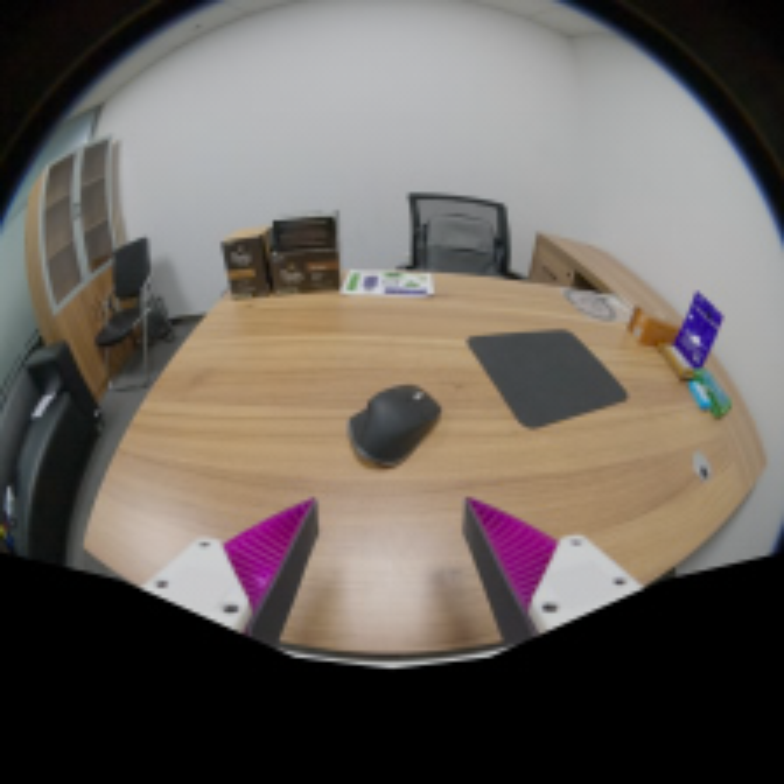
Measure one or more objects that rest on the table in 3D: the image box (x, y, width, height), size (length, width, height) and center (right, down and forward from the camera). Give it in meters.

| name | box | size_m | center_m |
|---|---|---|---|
| black computer mouse | [346, 385, 95, 81] | [0.104, 0.070, 0.045] | [0.007, 0.038, 0.338] |

